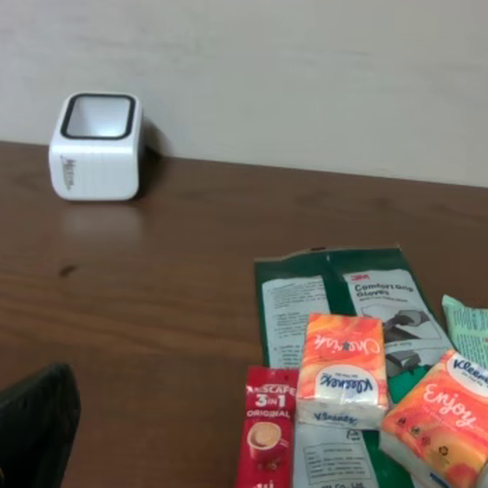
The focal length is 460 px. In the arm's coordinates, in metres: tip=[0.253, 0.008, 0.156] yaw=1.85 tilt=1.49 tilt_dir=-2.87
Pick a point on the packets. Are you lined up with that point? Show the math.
Packets: at (340, 359)
Going straight down, the gripper lands: below the image
Offset right in the image ≈ 0.032 m
Offset up in the image ≈ 0.137 m
Image right, in the arm's axes = (cos(yaw), sin(yaw)) = (cos(1.85), sin(1.85)) = (-0.276, 0.961)
Image up, in the arm's axes = (-sin(yaw), cos(yaw)) = (-0.961, -0.276)
Move = offset right · image right + offset up · image up = 0.032 · (-0.276, 0.961) + 0.137 · (-0.961, -0.276) = (-0.140, -0.007) m
Target = tip + move = (0.253, 0.008) + (-0.140, -0.007) = (0.113, 0.001) m
Distance to move = √((-0.140)² + (-0.007)²) = 0.140 m
Lined up (within 0.02 m)? 0.140 ≥ 0.02, so no
